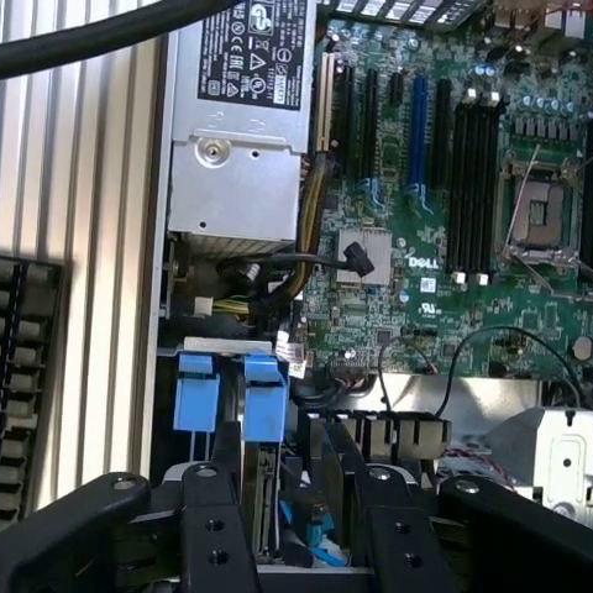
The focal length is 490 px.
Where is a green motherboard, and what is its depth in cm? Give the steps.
Pixel: (349, 318)
Endpoints: (461, 339), (479, 47)
Apparent size = √((479 - 461)² + (339 - 47)²) = 293 px
True size ≈ 24.8 cm
Depth = focal length · true size / apparent size = 490 · 24.8 / 293 = 41.5 cm
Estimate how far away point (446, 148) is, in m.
0.400
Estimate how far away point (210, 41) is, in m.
0.231
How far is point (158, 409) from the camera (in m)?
0.250
